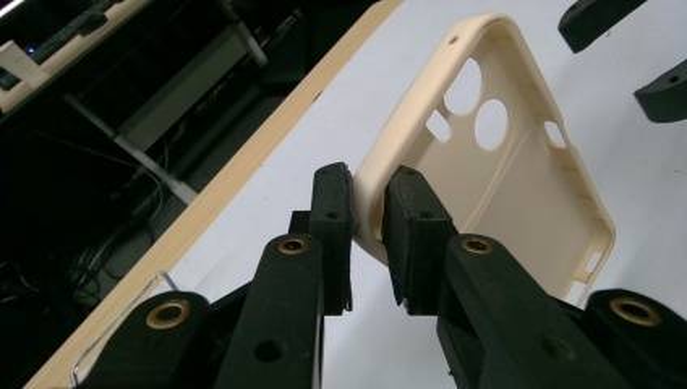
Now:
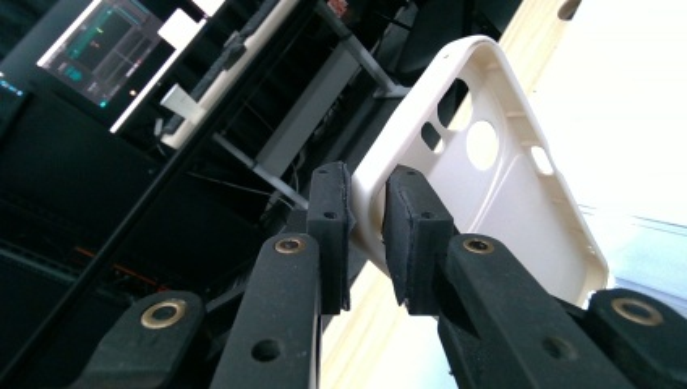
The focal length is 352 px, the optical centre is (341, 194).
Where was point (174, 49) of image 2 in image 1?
out of view
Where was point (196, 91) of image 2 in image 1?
[45, 48]
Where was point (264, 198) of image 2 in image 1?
[132, 170]
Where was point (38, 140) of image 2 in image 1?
out of view
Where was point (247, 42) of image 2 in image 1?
[108, 12]
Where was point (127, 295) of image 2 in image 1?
out of view
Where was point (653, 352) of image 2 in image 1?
on the gripper
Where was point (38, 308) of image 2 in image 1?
out of view
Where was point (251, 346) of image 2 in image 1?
on the gripper
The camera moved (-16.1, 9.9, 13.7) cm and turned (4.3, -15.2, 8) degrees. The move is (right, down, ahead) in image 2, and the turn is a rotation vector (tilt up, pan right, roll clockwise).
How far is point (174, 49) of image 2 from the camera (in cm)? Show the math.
Match in image 1: out of view, so can't triangulate
Estimated depth ≈ 127.9 cm
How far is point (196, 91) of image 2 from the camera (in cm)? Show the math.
Match in image 1: (45, 48)
Lens distortion: small
With the camera's turn undone = (45, 48) rotated by (-4.3, 15.2, -8) degrees = (170, 127)
Parallax in y = 127 − 91 = 36 px
Pixels from centre = 127 − 194 = -67 px
Depth = (focal length × move down − pixels from centre × move ahead) ÷ parallax = (352 × 9.9 − (-67) × 13.7) ÷ 36 = (3484.8 − (-917.9)) ÷ 36 = 4402.7 ÷ 36 = 122.3 cm
